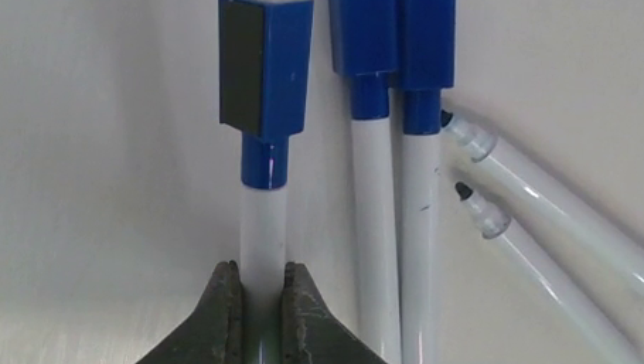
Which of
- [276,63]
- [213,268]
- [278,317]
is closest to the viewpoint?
[276,63]

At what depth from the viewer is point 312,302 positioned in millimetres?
114

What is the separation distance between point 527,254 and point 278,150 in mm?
83

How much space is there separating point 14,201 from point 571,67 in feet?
0.457

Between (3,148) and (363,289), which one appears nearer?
(3,148)

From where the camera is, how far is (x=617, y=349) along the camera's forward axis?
17.4cm

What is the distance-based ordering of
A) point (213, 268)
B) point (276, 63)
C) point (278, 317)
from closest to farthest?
point (276, 63), point (278, 317), point (213, 268)

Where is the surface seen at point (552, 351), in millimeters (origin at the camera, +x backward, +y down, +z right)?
(-175, 48, 64)

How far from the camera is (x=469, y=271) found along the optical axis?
0.163 meters

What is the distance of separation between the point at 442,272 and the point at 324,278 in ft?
0.104

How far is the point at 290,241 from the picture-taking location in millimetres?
150

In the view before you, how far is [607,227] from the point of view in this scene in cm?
16.9

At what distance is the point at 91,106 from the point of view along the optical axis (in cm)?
13.4

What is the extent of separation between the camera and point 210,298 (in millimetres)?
115

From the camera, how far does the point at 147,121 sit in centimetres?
13.7

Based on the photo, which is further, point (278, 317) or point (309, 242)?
point (309, 242)

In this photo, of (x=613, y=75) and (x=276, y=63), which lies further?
(x=613, y=75)

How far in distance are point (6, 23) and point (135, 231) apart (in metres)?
0.054

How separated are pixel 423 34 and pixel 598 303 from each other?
0.094 meters

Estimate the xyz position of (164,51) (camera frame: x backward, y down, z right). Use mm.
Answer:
(-136, -29, -36)

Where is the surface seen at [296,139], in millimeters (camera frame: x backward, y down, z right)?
(-145, -10, -6)

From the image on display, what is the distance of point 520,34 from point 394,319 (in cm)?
7.7

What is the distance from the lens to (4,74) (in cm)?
12.8
